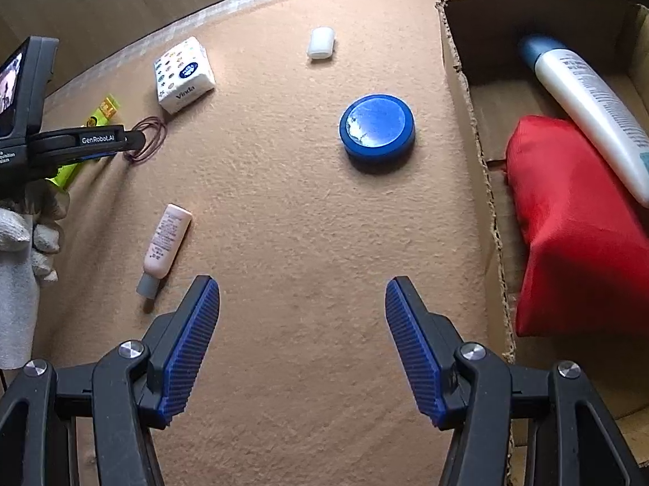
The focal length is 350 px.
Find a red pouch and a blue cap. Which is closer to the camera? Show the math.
Red pouch: pixel (580, 258), depth ≈ 10.5 cm
Blue cap: pixel (378, 124), depth ≈ 21.8 cm
Compare the depths: 10.5 < 21.8
Answer: red pouch
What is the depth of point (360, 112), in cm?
22.8
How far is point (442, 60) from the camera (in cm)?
23.8
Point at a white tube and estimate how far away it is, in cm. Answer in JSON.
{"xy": [587, 98], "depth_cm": 13.4}
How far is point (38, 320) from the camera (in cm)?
28.6
